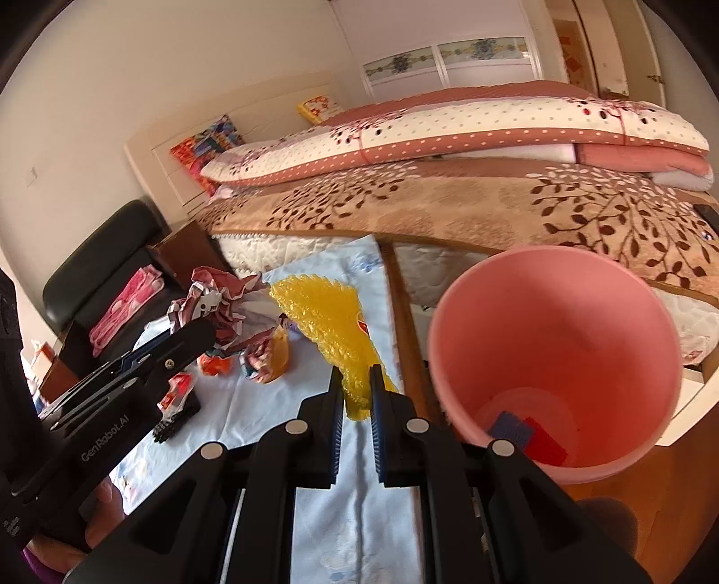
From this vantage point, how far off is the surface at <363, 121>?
approximately 64.0 centimetres
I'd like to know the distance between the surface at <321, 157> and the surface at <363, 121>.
approximately 16.1 centimetres
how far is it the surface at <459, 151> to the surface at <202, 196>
approximately 135.6 centimetres
